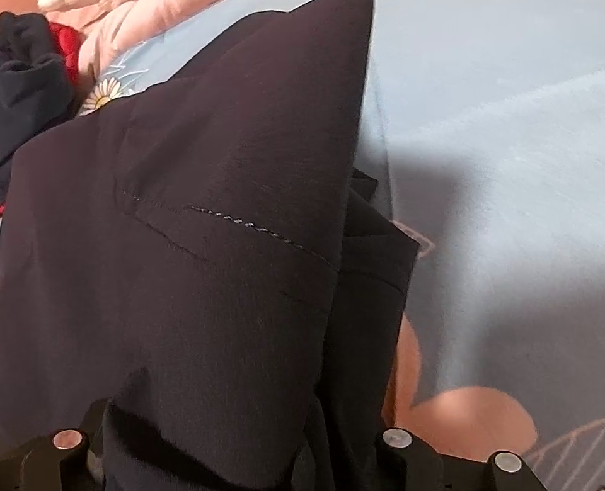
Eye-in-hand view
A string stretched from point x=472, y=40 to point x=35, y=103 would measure 43.0 cm.
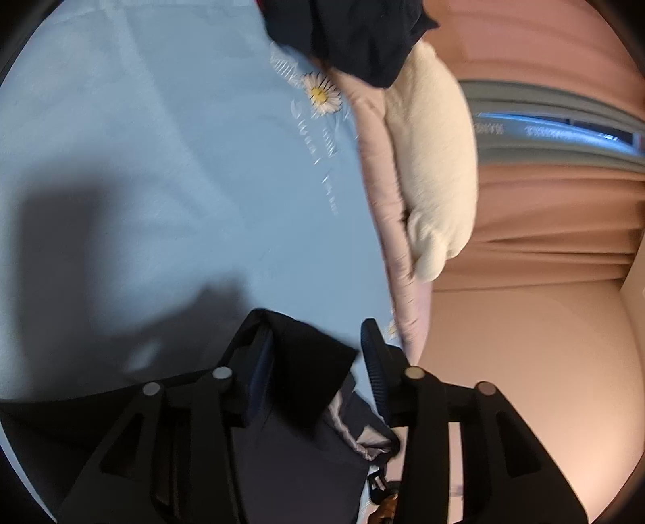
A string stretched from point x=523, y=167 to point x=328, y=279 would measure 110.1 cm.
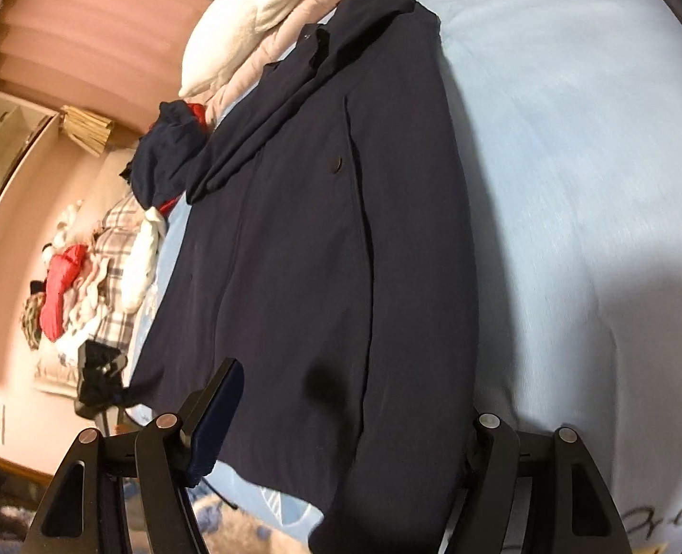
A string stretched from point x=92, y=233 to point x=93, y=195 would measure 29.1 cm.
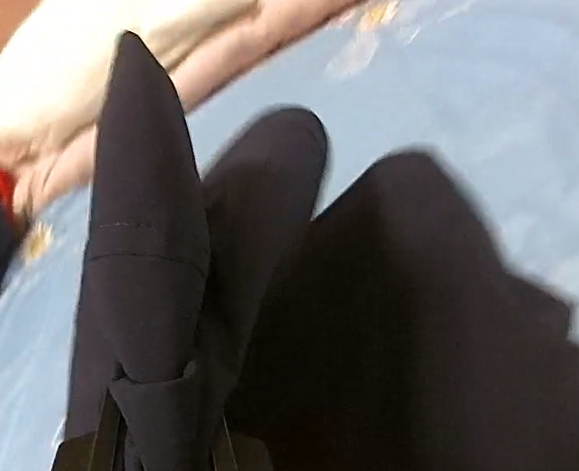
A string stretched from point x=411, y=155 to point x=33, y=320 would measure 41.1 cm.
